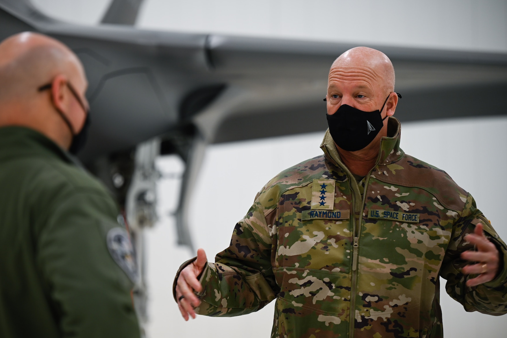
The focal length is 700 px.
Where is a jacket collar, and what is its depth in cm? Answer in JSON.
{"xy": [23, 145], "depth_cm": 128.0}
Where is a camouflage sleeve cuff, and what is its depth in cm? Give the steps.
Position in the image: (178, 275)
Opposite edges: (174, 300), (194, 256)
Span in the image = √((194 − 174)² + (300 − 256)²) = 48 px
Physical span ≈ 10.6 cm
Depth = focal length × physical span ÷ span in the image = 700 × 10.6 ÷ 48 = 154.6 cm
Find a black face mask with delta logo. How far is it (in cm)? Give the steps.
Position in the image: (355, 126)
Opposite edges: (330, 133), (401, 96)
Span in the image = √((401 − 330)² + (133 − 96)²) = 80 px
Physical span ≈ 17.4 cm
Depth = focal length × physical span ÷ span in the image = 700 × 17.4 ÷ 80 = 152.2 cm
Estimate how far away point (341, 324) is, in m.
1.489
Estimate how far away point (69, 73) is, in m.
1.310
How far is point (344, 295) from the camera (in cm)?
149.8
